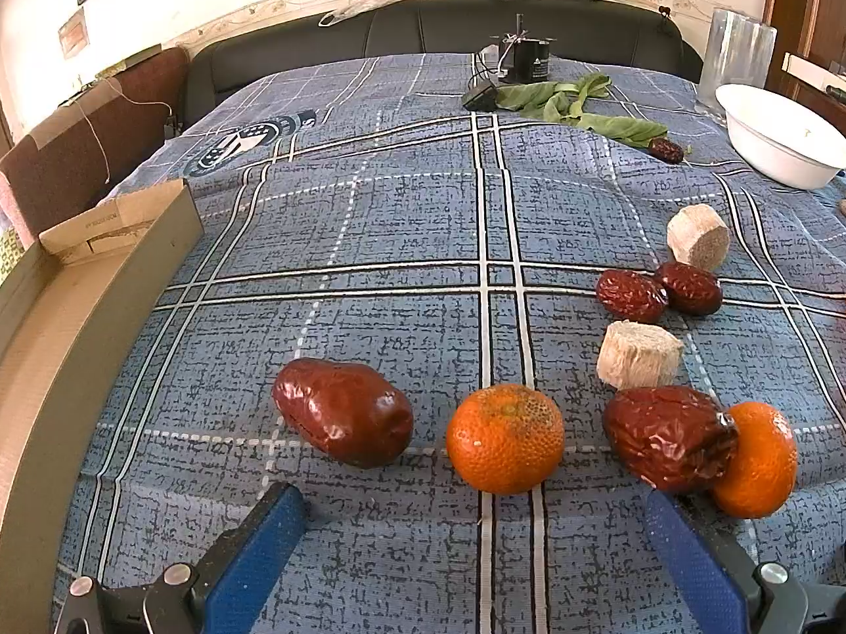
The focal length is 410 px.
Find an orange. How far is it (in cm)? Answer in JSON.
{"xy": [505, 437], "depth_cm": 9.8}
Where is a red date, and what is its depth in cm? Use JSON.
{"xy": [673, 437], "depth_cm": 8.9}
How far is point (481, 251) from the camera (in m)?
0.177
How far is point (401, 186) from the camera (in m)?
0.205
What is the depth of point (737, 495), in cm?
8.8
